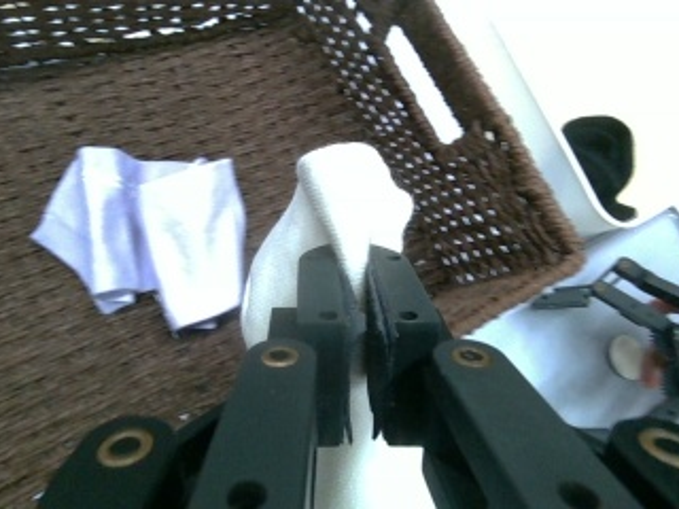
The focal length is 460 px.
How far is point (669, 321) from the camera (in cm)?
29.6
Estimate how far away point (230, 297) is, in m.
0.260
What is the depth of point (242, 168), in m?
0.314
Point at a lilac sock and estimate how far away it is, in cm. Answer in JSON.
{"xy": [143, 238], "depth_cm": 26.0}
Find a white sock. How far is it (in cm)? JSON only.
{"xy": [338, 202], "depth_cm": 12.3}
